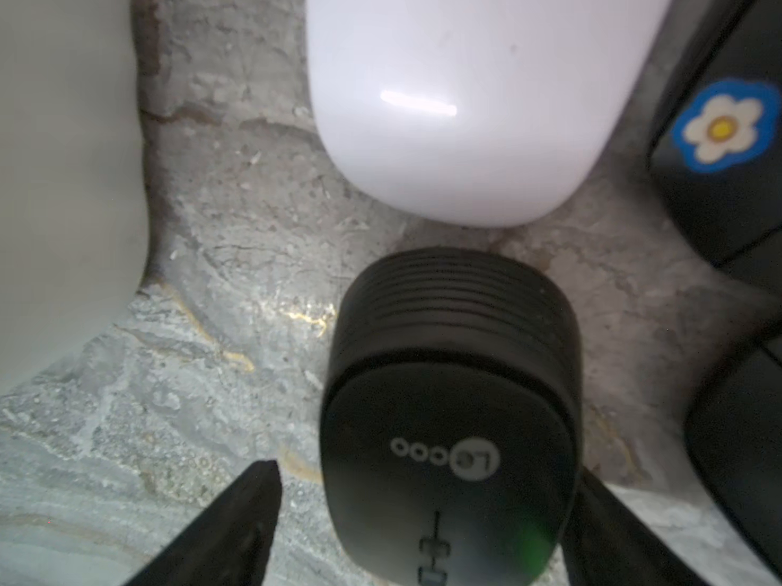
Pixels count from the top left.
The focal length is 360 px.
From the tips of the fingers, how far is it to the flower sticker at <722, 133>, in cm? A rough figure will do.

The distance from the fingertips to the flower sticker at <722, 133> is 9 cm.

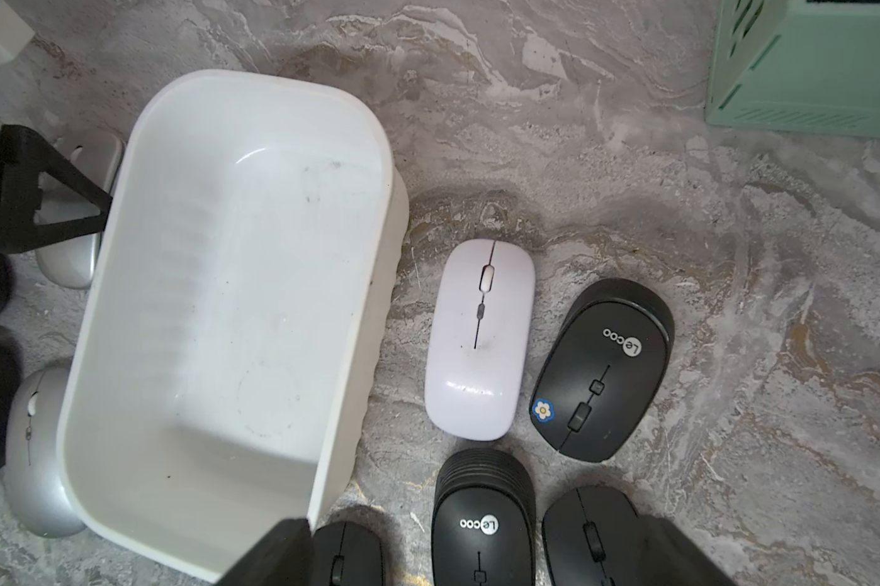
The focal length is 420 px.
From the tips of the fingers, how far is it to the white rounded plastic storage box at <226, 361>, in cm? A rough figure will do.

The distance from the fingertips to the white rounded plastic storage box at <226, 361> is 26 cm.

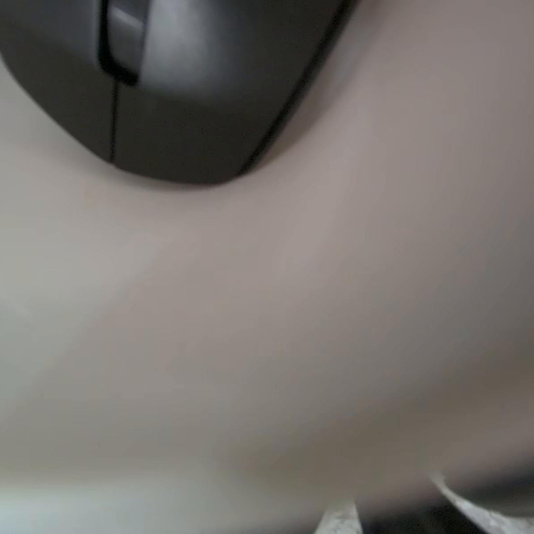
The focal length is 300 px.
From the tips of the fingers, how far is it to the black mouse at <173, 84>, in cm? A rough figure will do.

The distance from the fingertips to the black mouse at <173, 84> is 9 cm.

